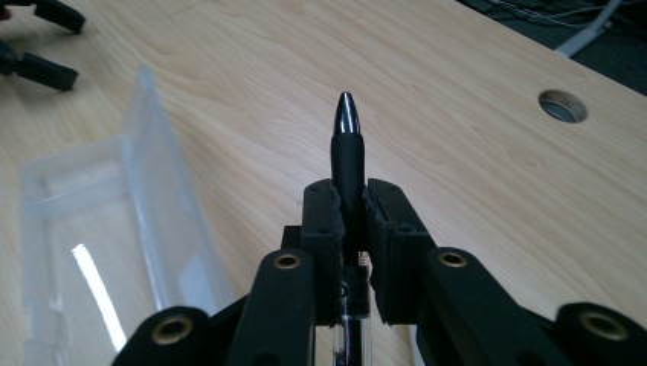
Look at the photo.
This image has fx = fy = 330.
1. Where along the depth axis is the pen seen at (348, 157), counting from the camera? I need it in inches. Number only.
4
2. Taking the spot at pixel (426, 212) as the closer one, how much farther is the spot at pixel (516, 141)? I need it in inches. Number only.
2
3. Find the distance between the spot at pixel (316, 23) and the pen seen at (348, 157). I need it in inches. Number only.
14
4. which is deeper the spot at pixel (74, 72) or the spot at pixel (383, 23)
spot at pixel (383, 23)
